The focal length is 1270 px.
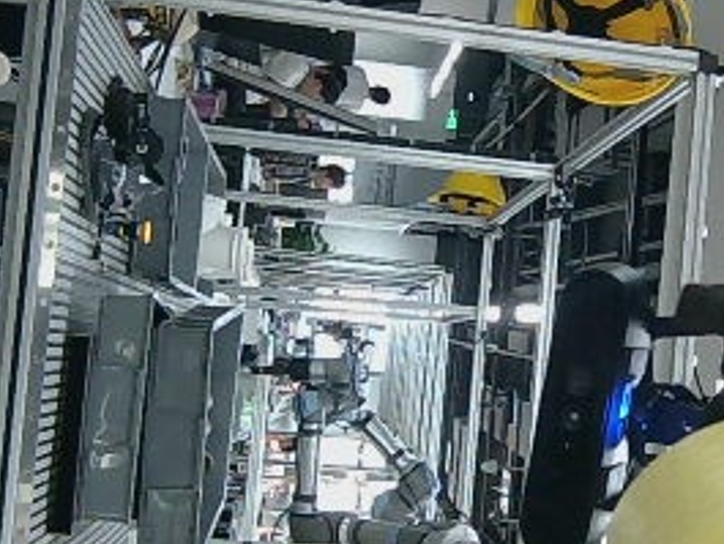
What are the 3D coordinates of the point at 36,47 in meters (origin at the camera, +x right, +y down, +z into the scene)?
(-0.439, -0.305, 1.817)

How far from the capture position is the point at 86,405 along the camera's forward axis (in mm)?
1941

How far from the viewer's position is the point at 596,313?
1.166 feet

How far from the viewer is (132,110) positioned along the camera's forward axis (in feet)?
7.003

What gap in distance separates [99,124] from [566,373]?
1696 mm

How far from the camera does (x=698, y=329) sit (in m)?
0.260

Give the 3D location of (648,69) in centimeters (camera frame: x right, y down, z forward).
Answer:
(42.5, -30.1, 186.2)

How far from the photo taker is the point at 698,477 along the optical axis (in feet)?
0.593

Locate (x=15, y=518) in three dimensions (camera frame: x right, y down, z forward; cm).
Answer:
(-46.8, 33.6, 177.8)

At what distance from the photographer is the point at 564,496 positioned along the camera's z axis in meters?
0.358

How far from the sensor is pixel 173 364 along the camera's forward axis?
6.588 feet

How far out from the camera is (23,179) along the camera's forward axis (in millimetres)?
1791

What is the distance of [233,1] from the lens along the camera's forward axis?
1820 millimetres
